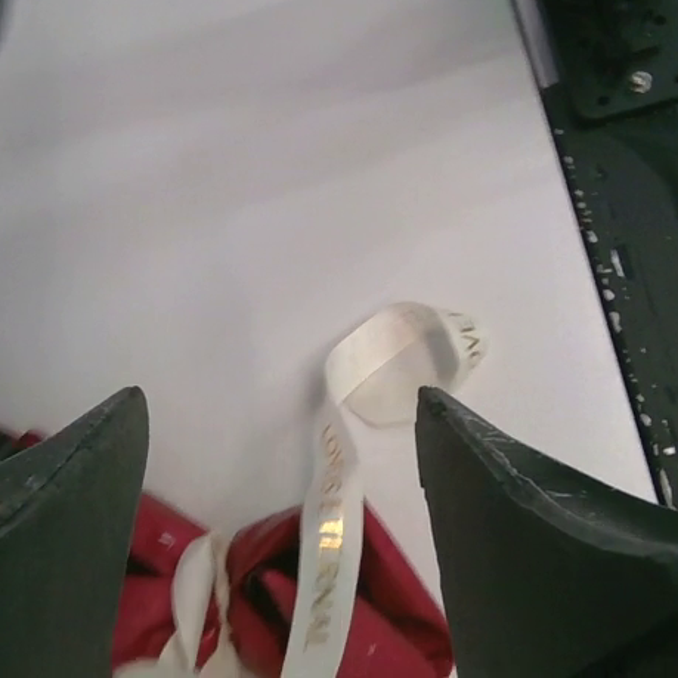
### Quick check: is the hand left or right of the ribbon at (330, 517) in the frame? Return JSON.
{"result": "left"}

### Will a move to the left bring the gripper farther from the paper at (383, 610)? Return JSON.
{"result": true}

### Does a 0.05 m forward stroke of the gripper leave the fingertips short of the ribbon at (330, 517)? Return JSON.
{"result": false}

